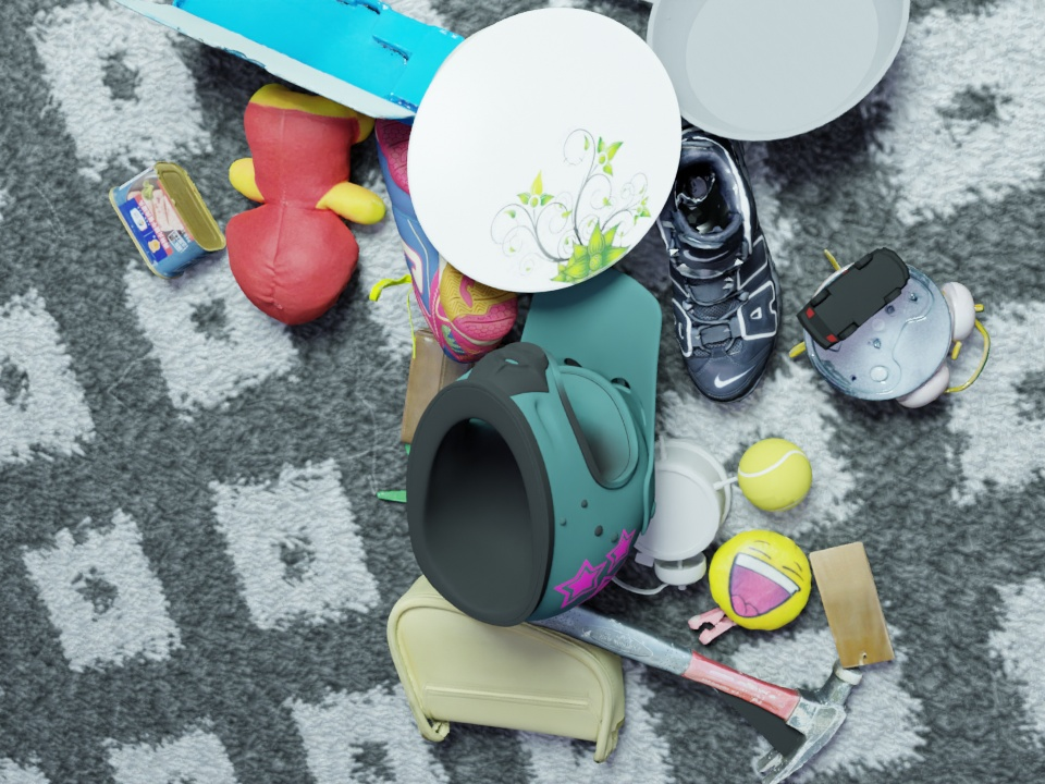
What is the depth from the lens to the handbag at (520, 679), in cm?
98.4
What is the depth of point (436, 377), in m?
0.940
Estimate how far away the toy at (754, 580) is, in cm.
92.5
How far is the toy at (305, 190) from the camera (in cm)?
91.0
